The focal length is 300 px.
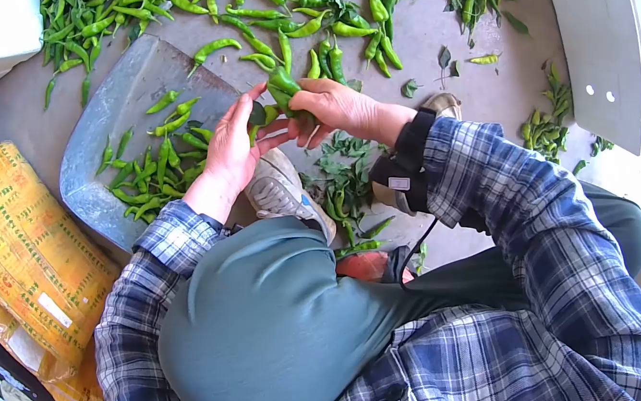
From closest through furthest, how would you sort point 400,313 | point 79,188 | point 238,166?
point 400,313 → point 238,166 → point 79,188

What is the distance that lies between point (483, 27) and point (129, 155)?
743 millimetres

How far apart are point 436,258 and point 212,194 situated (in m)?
0.578

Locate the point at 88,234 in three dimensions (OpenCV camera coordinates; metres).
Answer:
(-0.544, 0.085, 0.532)

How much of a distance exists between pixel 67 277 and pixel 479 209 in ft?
2.336

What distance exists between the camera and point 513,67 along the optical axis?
50.0cm

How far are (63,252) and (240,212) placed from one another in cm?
41.4

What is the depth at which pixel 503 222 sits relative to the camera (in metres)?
0.260

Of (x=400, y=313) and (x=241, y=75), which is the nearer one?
(x=400, y=313)

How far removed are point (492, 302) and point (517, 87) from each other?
0.511m

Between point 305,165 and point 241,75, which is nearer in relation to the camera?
point 241,75

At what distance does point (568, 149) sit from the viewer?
634 millimetres

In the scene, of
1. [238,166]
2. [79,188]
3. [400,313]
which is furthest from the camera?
[79,188]

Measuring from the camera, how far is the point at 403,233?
646mm

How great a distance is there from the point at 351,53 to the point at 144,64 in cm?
35.6

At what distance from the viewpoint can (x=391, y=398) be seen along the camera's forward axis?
146 millimetres

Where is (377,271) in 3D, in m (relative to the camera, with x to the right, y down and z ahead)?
(0.116, 0.144, 0.583)

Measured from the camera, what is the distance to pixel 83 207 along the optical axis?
396 mm

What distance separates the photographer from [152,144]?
1.536 ft

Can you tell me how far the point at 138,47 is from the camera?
13.65 inches

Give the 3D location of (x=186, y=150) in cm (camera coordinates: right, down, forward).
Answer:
(-23.7, -8.7, 47.8)

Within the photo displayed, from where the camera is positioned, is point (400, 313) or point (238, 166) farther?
point (238, 166)

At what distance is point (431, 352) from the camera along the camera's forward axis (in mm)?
179
